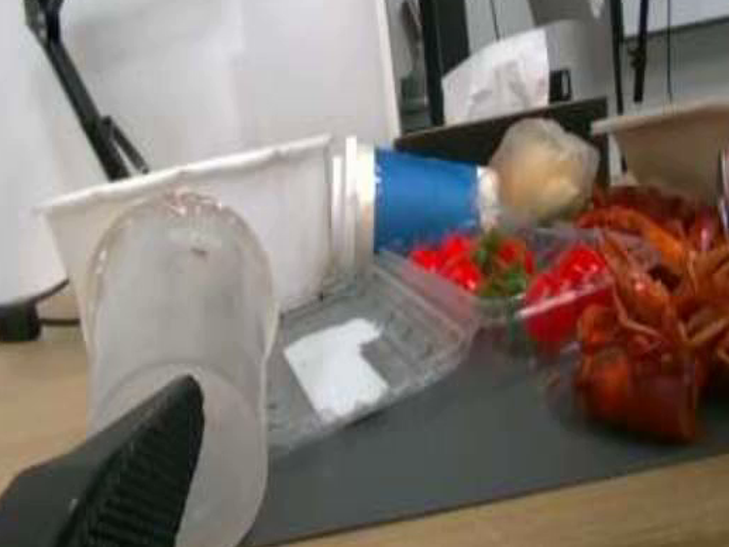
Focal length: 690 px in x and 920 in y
Operator: Check the photo: how much farther is the point at 528,50 than the point at 209,257?
Robot: Depth difference is 18.2 inches.
Operator: Quick one: the point at 719,37 nearer the lens than the point at 722,464? (yes/no)
Robot: no
Operator: Which has the larger depth value, the point at 34,188 or the point at 50,329?
Robot: The point at 34,188 is the more distant one.
Operator: If I'm looking through this camera, how far away is the point at 439,188?
Robot: Maybe 20.1 inches.
Operator: How much is the distance from the point at 34,188 to the point at 528,50?
Robot: About 23.7 inches.
